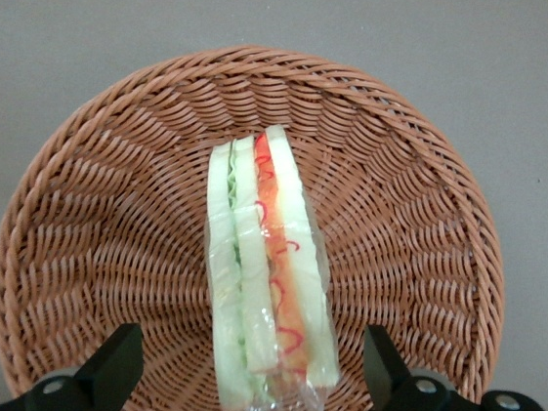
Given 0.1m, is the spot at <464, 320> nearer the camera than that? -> No.
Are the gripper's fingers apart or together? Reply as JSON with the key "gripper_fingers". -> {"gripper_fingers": "apart"}
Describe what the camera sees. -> A round, brown woven basket sits on a plain grey surface, with a sandwich in clear wrapping lying inside it. Two black gripper fingers reach in from the bottom corners of the view.
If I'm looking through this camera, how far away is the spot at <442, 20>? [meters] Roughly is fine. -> Around 0.26m.
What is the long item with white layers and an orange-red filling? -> It is a sandwich.
